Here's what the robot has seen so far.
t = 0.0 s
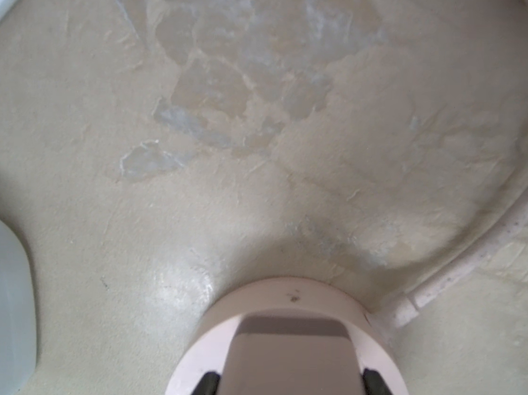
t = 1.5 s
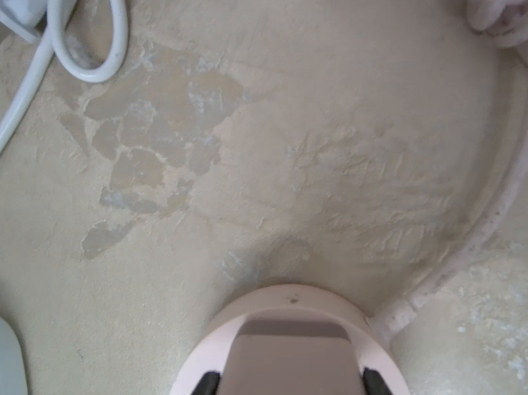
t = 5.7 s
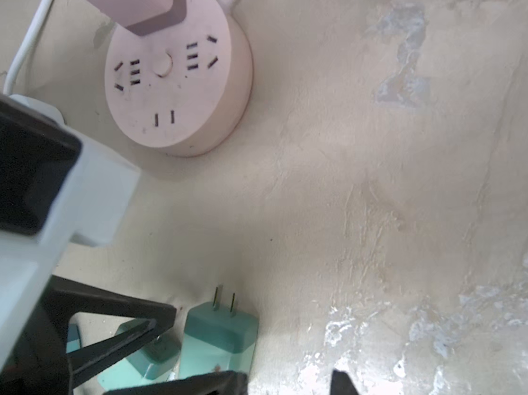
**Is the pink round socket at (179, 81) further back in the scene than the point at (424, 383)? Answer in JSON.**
{"answer": true}

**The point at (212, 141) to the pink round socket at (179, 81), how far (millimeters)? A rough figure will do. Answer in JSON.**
{"answer_mm": 39}

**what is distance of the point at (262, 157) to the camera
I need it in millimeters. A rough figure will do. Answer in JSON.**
{"answer_mm": 213}

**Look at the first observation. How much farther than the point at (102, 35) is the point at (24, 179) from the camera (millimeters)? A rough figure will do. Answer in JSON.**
{"answer_mm": 20}

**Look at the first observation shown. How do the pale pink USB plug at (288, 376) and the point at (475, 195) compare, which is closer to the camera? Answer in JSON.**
{"answer": "pale pink USB plug at (288, 376)"}

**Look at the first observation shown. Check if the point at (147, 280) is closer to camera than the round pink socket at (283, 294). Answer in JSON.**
{"answer": false}

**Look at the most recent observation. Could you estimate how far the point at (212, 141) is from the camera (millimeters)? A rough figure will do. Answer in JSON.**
{"answer_mm": 218}

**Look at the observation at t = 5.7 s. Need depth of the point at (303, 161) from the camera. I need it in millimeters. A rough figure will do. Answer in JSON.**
{"answer_mm": 202}

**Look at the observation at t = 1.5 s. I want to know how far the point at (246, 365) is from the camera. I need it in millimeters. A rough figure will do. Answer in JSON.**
{"answer_mm": 82}

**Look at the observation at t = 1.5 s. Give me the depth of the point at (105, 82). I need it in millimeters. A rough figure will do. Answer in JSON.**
{"answer_mm": 170}

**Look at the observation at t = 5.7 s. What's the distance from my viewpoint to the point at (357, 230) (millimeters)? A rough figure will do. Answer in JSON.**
{"answer_mm": 185}

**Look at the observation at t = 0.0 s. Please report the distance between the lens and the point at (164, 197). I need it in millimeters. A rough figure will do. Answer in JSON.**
{"answer_mm": 142}

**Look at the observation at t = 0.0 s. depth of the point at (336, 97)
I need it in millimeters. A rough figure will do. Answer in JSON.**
{"answer_mm": 122}

